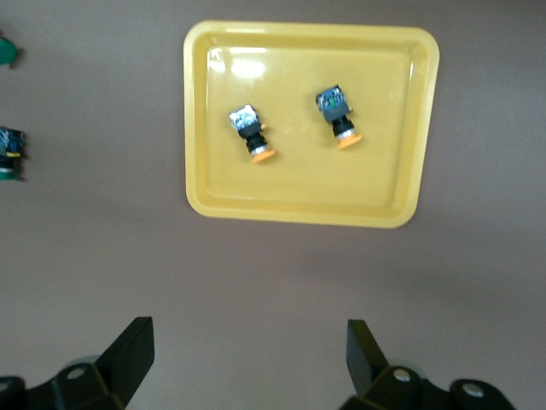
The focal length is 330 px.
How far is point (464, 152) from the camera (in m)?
0.474
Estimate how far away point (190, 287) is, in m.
0.551
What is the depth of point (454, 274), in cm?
51.8
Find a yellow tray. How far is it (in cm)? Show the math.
Location: (270, 66)
Edges: (185, 119), (428, 128)
Size in pixels = √((428 − 185)² + (128 − 119)²) = 243 px
Physical size ≈ 33.8 cm
Distance from the camera = focal length × physical size / size in pixels = 330 × 33.8 / 243 = 45.9 cm
